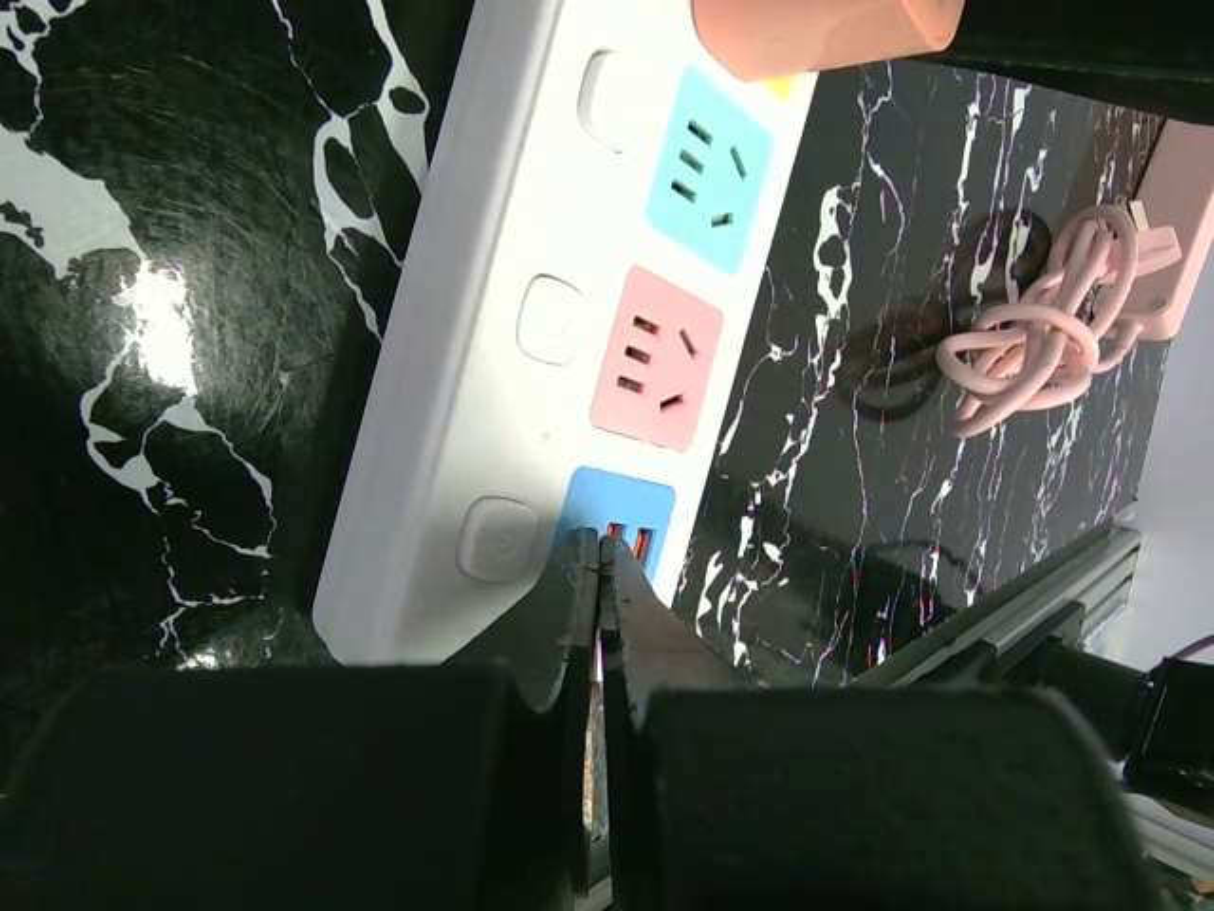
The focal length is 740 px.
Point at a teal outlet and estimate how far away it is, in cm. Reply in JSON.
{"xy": [714, 162], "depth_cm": 15.5}
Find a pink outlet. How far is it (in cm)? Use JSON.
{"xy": [651, 390], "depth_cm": 15.7}
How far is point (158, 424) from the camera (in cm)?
12.3
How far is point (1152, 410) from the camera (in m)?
0.647
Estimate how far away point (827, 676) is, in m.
0.314
